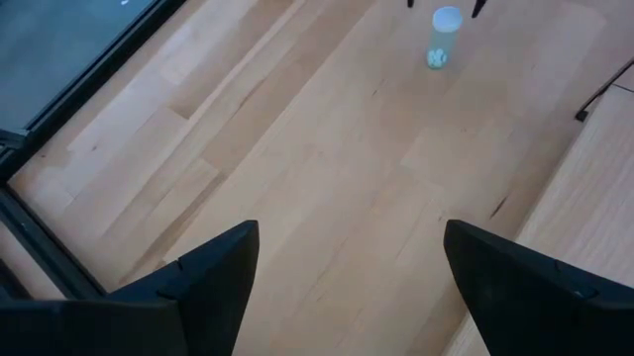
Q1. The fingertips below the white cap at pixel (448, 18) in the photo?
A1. Yes

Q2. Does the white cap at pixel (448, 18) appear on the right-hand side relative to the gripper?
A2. Yes

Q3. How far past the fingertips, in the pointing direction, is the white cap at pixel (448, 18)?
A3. 239 millimeters

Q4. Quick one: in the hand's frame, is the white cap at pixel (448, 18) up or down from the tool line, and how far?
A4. Up 98 millimeters

